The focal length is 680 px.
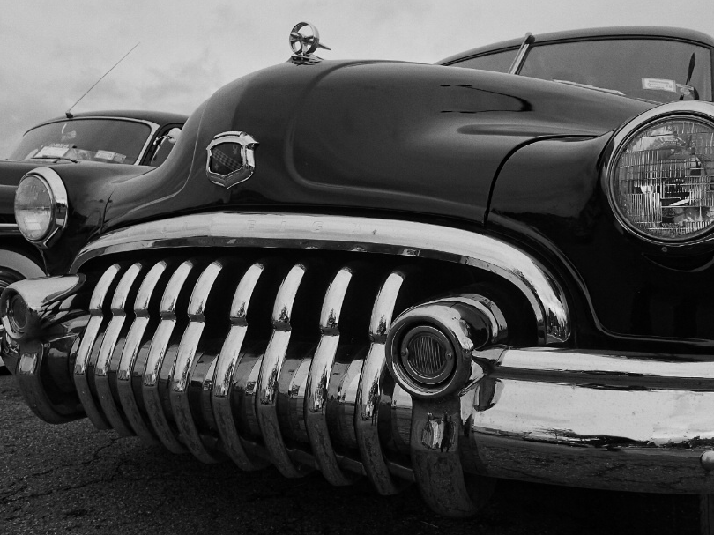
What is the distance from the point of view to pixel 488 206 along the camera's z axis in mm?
1406

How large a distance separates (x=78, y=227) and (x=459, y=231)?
1298mm

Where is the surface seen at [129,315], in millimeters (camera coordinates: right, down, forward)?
(-575, 122, 1734)

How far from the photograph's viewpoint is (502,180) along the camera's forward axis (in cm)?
142

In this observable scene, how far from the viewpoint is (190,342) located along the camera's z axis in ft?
5.04

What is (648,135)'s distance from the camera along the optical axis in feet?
4.02

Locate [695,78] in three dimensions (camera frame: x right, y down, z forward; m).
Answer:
(1.36, -0.76, 2.71)

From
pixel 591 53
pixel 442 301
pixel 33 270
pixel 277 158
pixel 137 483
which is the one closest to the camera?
pixel 442 301

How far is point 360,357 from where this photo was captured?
137 cm

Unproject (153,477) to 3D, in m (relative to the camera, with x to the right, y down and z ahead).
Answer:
(-0.62, 0.64, 2.09)

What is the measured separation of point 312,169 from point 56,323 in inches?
32.2

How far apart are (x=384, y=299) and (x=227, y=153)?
2.09ft

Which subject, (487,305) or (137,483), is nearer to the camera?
(487,305)

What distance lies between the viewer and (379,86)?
1773 millimetres

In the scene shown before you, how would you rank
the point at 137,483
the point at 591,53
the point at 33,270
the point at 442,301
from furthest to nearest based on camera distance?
1. the point at 33,270
2. the point at 591,53
3. the point at 137,483
4. the point at 442,301

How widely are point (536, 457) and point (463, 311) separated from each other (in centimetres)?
28

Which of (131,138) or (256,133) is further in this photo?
(131,138)

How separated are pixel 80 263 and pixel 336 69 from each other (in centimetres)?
91

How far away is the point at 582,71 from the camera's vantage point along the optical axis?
2782mm

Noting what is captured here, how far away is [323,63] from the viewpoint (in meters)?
1.89

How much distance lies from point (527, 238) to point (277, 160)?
650 mm

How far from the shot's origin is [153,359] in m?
1.56

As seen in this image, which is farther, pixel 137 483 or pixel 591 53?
pixel 591 53
